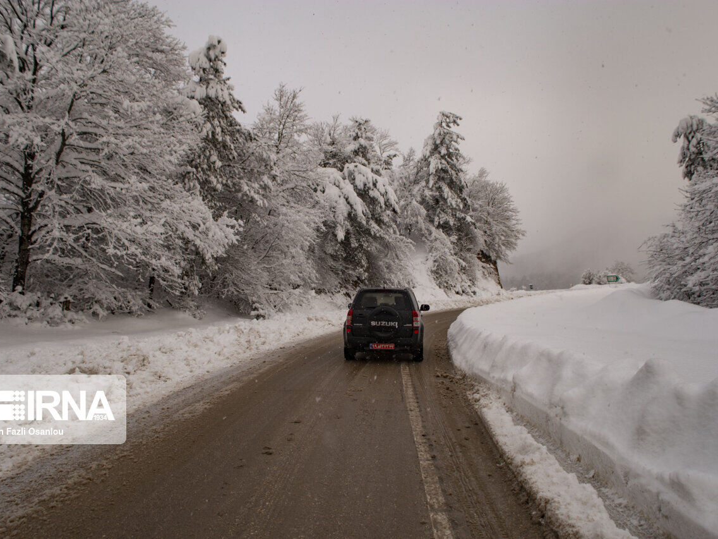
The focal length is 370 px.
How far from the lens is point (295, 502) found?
2.88 metres

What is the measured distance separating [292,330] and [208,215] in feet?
15.9

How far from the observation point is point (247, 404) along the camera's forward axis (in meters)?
5.36

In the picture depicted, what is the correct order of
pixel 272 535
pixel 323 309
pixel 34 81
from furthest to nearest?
pixel 323 309 > pixel 34 81 > pixel 272 535

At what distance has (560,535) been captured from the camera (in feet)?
8.11

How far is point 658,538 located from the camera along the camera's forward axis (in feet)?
7.64

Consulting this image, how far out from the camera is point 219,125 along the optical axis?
46.8 feet

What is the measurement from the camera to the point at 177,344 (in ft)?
28.6

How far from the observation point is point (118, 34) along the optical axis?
382 inches

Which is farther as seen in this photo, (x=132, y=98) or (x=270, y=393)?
(x=132, y=98)

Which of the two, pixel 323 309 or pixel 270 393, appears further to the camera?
pixel 323 309

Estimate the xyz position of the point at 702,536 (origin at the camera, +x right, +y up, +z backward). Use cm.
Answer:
(192, -149, -207)

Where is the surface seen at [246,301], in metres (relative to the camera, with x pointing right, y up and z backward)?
(-4.92, -1.39, -16.53)

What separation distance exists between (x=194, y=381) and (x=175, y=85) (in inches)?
471

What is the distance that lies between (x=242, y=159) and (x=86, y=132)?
6.42 metres

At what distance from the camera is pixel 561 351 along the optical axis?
4798 mm

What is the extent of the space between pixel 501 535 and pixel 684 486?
1.16 metres

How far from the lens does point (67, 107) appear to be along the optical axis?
9437 mm

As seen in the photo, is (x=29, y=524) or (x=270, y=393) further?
(x=270, y=393)

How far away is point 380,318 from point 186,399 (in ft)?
14.0

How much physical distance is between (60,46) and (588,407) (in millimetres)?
12771

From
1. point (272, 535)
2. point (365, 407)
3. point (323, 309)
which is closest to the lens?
point (272, 535)

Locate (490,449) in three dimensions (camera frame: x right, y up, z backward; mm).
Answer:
(1359, -1850, -3834)
